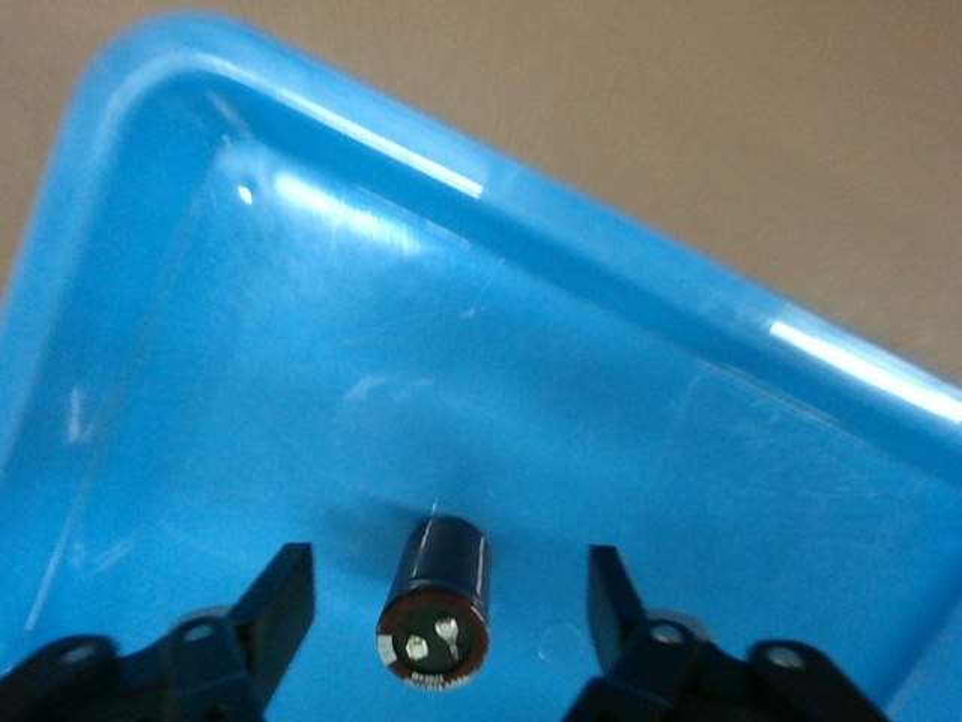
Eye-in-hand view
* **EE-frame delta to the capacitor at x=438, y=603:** 0.1 inches left; 0.1 inches down; 0.3 inches back
